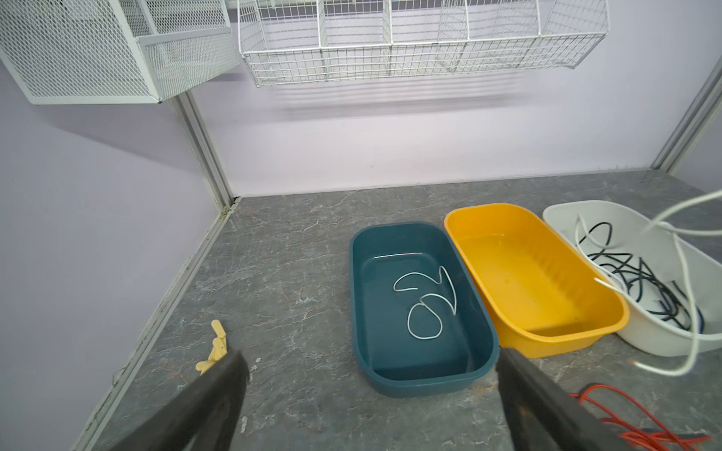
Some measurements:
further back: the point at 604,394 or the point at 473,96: the point at 473,96
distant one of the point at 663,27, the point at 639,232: the point at 663,27
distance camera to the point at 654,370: 310 mm
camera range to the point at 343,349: 349 mm
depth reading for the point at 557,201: 580 mm
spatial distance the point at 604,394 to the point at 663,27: 715 mm
